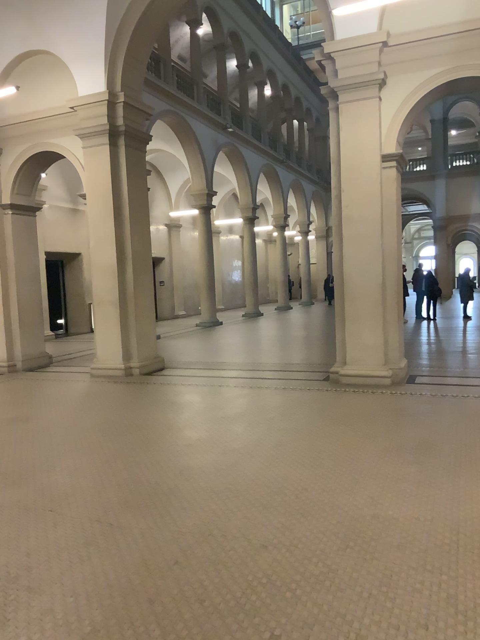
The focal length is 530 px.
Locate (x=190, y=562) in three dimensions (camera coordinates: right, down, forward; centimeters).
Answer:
(-27, 138, 293)

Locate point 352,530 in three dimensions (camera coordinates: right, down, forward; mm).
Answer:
(690, 1319, 3227)

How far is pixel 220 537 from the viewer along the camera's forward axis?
3.19 m

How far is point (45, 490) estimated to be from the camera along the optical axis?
13.3ft

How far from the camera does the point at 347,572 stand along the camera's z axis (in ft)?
9.10

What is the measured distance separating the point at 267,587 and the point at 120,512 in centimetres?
133

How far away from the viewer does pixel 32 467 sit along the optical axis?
14.8ft

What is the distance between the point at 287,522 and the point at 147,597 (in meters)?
1.05

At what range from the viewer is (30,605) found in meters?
2.60

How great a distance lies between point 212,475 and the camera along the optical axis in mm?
4199

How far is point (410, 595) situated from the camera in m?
2.57

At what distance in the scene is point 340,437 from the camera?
16.4 feet

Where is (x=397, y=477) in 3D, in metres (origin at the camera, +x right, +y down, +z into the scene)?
(1.20, 1.24, 4.00)

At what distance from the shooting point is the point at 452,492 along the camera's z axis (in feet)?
12.1
